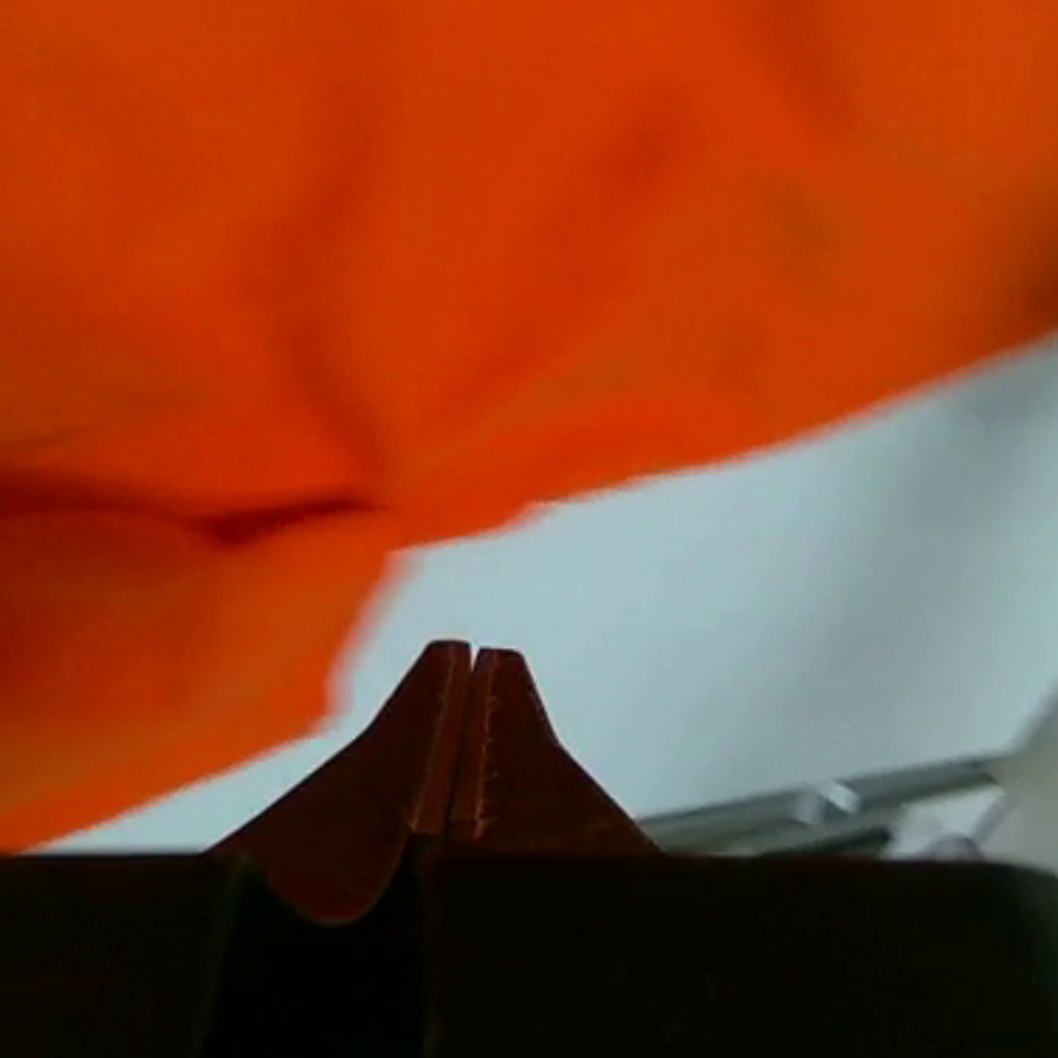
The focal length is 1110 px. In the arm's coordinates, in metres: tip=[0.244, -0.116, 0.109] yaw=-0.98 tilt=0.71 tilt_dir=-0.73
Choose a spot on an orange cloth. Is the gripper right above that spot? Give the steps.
Orange cloth: at (145, 241)
Spot straight below the gripper: (162, 374)
Error right in the image: about 0.002 m
Error up in the image: about 0.025 m
Image right, in the arm's axes = (cos(yaw), sin(yaw)) = (cos(-0.98), sin(-0.98)) = (0.557, -0.830)
Image up, in the arm's axes = (-sin(yaw), cos(yaw)) = (0.830, 0.557)
Move = error right * image right + error up * image up = 0.002 * (0.557, -0.830) + 0.025 * (0.830, 0.557) = (0.022, 0.012) m
Target = tip + move = (0.244, -0.116) + (0.022, 0.012) = (0.266, -0.104) m
Distance to move = sqrt(0.022^2 + 0.012^2) = 0.025 m
Lined up (within 0.02 m)? 0.025 >= 0.02, so no
